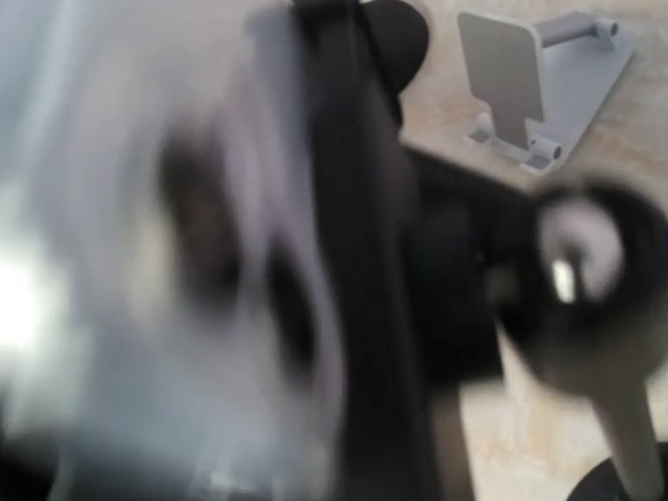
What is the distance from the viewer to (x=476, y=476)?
0.372 m

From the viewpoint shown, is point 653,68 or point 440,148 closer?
point 653,68

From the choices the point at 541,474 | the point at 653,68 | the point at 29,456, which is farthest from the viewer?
the point at 653,68

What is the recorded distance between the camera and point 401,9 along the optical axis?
0.539 m

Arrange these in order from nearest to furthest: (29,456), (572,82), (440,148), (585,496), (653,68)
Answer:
(29,456) → (585,496) → (653,68) → (572,82) → (440,148)

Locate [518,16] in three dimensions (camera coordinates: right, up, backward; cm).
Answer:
(13.9, 17.7, -47.7)

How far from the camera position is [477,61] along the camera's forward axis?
1.291ft

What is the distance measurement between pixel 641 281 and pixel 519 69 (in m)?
0.316

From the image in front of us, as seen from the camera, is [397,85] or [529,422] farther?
[397,85]

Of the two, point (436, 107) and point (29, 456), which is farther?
point (436, 107)

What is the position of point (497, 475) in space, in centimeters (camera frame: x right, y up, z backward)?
(9.5, -13.0, -36.5)

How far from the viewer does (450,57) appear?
1.655ft

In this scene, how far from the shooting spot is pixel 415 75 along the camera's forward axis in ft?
1.708

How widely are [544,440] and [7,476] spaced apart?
0.309 m

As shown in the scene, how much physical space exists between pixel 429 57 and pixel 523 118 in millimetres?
150

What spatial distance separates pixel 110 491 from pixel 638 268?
89mm

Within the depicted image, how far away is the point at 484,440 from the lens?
14.89 inches

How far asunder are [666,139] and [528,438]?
19.7 cm

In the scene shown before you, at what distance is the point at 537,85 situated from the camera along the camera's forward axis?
364 millimetres

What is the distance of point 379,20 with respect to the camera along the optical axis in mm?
548

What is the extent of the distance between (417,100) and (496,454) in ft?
0.905

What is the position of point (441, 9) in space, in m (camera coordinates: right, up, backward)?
(0.089, 0.200, -0.529)

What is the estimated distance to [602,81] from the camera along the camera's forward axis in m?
0.413
